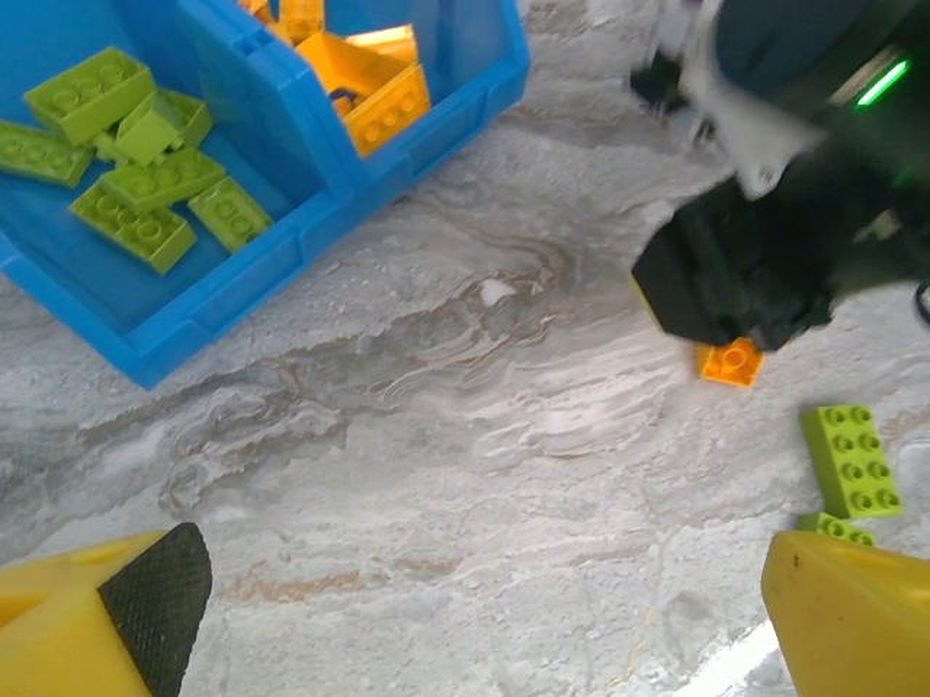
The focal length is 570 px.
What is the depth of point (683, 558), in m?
0.313
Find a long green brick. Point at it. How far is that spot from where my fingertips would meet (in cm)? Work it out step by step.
Where the fingertips would meet: pixel (480, 563), depth: about 9.3 cm
Long green brick: pixel (95, 93), depth: about 33.7 cm
Forward = object depth - fingertip depth = 33.7 - 9.3 = 24.4 cm
Right of the fingertips: about -22.7 cm
Down from the fingertips: about -18.8 cm
Total distance = sqrt(forward^2 + right^2 + down^2) = sqrt(24.4^2 + (-22.7)^2 + (-18.8)^2) = 38.3 cm
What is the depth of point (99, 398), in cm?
32.1
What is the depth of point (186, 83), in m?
0.364
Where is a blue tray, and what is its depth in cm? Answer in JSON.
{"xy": [279, 138], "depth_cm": 31.5}
